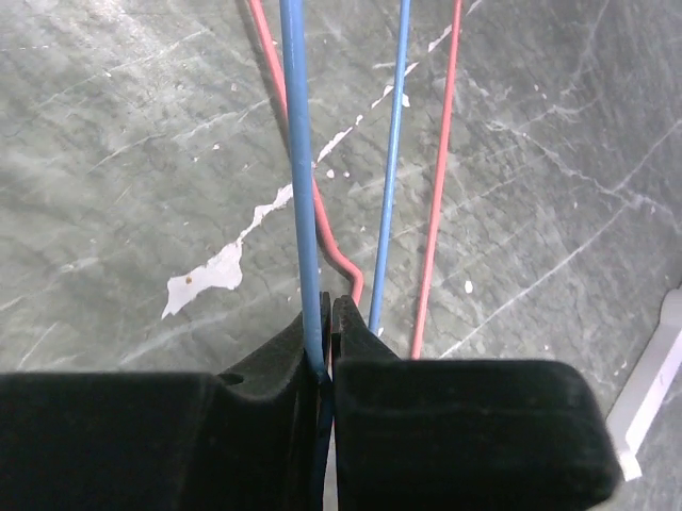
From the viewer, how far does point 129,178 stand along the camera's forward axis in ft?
0.475

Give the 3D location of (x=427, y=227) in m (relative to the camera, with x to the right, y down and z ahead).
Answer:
(0.042, -0.014, 0.226)

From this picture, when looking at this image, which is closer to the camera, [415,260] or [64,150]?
[64,150]

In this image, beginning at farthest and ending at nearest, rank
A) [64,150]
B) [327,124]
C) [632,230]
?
1. [632,230]
2. [327,124]
3. [64,150]

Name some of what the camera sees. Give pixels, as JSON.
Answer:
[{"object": "blue hanger", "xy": [298, 161]}]

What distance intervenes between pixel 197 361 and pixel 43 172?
8.3cm

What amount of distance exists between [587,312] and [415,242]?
19.5cm

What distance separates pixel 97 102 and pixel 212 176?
44 mm

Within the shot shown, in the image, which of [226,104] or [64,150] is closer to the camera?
[64,150]

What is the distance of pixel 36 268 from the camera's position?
0.430 feet

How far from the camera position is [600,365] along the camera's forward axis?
34.4cm

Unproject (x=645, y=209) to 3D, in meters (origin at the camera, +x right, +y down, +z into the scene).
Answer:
(0.272, -0.040, 0.381)

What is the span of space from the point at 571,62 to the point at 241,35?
0.252m

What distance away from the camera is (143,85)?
0.146 meters

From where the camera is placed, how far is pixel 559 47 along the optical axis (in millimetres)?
293

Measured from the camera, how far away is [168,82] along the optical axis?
0.151m

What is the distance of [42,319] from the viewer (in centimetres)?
13.2

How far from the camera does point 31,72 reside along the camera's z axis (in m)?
0.128
